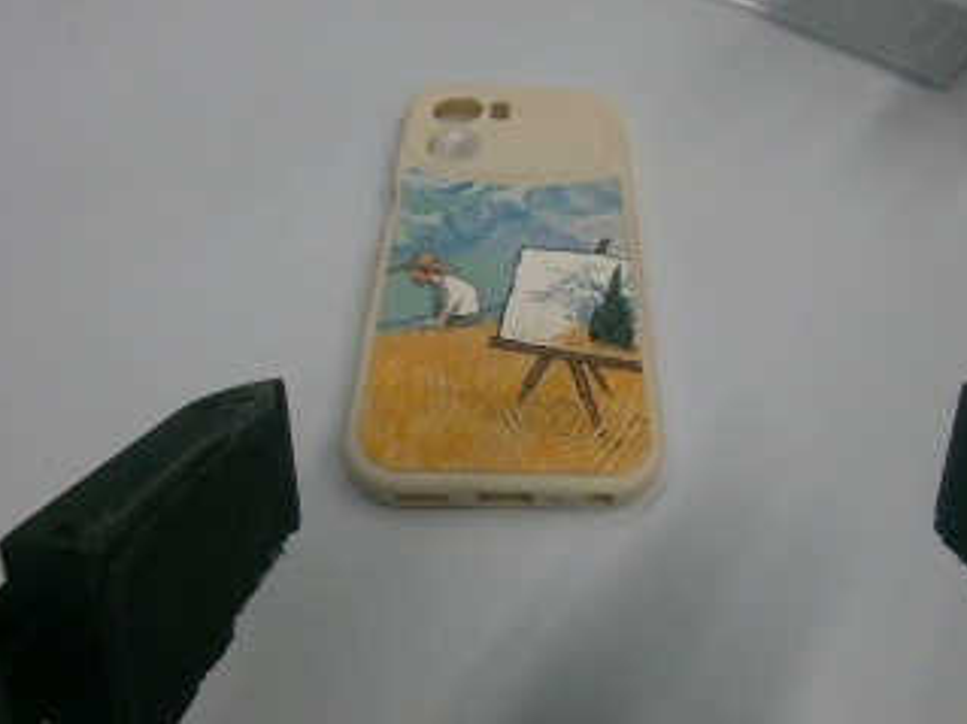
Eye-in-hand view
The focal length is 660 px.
Question: Camera-to-cream soft-plastic phone case located at column 507, row 410 range (m)? Digits only.
Answer: 0.172

Question: How far should the jaws open to grab the cream soft-plastic phone case located at column 507, row 410 (m)? Digits only.
Answer: 0.079

